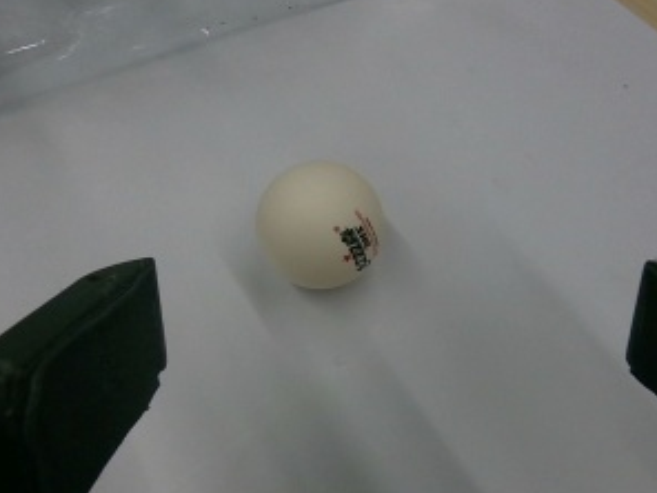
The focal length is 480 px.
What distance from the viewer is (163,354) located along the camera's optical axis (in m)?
0.09

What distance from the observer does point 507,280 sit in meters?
0.17

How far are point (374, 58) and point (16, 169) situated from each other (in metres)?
0.15

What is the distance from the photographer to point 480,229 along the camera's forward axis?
0.17 meters

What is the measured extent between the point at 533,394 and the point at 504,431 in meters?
0.02

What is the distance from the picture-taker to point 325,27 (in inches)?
8.91

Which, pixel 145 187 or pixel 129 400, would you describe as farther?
pixel 145 187

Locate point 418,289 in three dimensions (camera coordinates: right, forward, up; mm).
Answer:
(31, 162, -15)

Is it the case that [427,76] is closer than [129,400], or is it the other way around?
[129,400]

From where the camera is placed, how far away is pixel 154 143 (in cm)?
18.7

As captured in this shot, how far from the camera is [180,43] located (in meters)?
0.22

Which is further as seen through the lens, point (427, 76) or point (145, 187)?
point (427, 76)

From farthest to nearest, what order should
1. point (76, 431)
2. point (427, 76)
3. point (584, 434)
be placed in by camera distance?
1. point (427, 76)
2. point (584, 434)
3. point (76, 431)

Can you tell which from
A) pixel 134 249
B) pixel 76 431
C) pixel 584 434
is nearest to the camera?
pixel 76 431

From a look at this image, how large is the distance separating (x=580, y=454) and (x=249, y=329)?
106 millimetres

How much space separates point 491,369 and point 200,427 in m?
0.09

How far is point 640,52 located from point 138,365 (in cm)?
26.4

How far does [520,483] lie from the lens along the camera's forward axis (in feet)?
0.44

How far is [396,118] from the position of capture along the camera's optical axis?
0.654 ft

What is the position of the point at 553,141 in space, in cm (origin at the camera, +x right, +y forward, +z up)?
(9.5, 19.8, 4.4)

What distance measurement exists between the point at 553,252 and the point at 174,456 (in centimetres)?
14.1

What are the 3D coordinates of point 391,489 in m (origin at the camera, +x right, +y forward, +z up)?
(0.018, 0.132, -0.067)

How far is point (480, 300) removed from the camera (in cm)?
16.1
